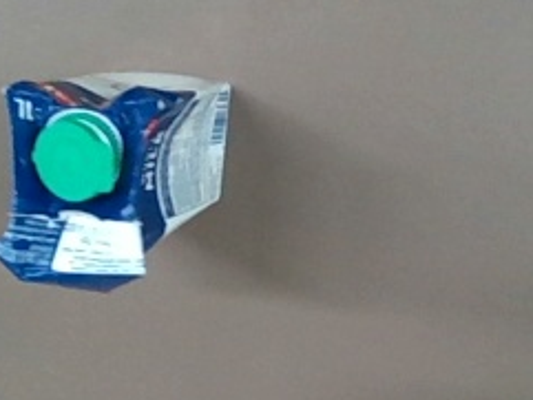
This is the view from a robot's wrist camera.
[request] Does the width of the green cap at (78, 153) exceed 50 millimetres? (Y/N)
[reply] N.
